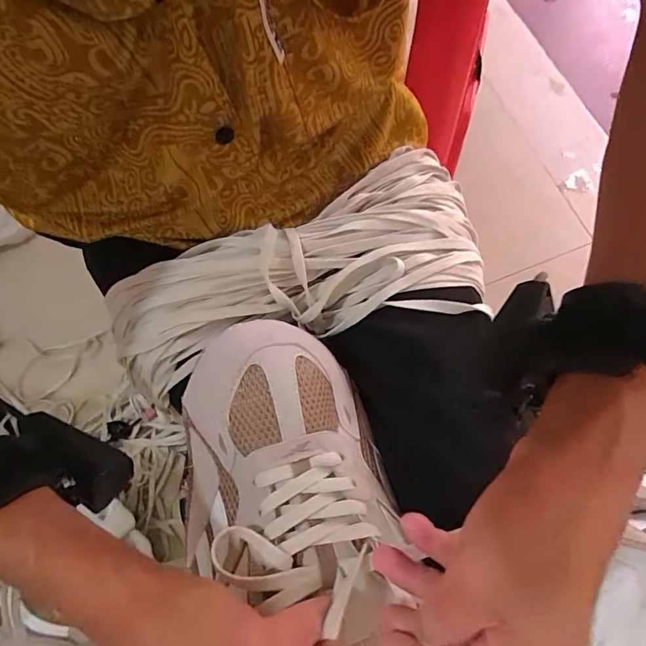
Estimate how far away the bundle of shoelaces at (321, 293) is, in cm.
33.3
